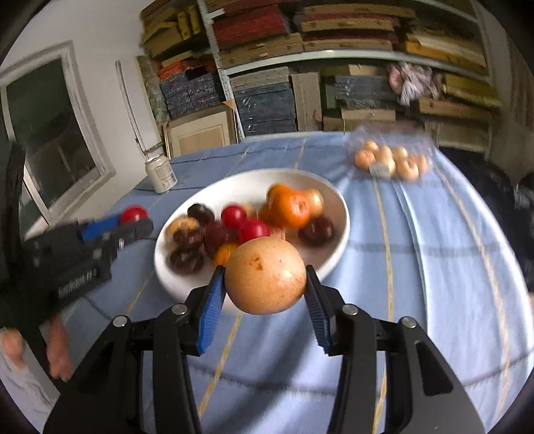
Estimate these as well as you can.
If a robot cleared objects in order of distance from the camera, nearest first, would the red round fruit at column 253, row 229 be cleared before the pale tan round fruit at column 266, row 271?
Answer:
no
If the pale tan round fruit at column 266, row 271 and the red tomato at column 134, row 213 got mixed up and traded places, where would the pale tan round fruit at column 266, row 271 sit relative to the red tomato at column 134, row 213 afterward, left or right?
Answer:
left
